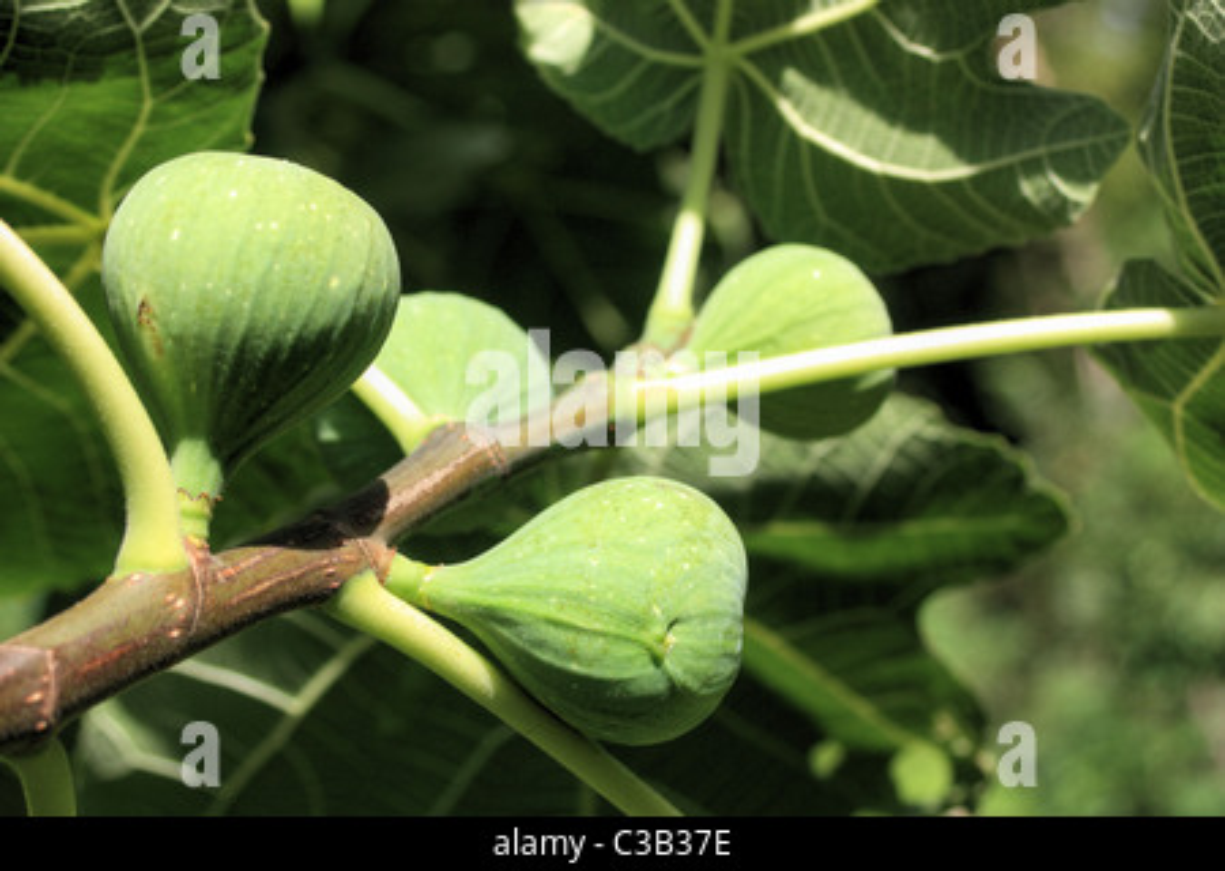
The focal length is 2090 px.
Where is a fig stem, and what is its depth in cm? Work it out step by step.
Location: (488, 687)
Endpoints: (347, 583), (676, 815)
Apparent span = sqrt((676 - 347)^2 + (815 - 583)^2) = 403 px
Real span: about 5.6 cm
Distance from the camera = focal length * real span / apparent span = 2090 * 5.6 / 403 = 29.0 cm
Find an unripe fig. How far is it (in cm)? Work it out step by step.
Location: (243, 306)
Endpoints: (189, 532), (281, 161)
Apparent span = sqrt((281 - 189)^2 + (532 - 161)^2) = 382 px
Real span: about 5.2 cm
Distance from the camera = focal length * real span / apparent span = 2090 * 5.2 / 382 = 28.5 cm
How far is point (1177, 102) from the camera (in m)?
0.352
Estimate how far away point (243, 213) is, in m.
0.282
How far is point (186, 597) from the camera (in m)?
0.269
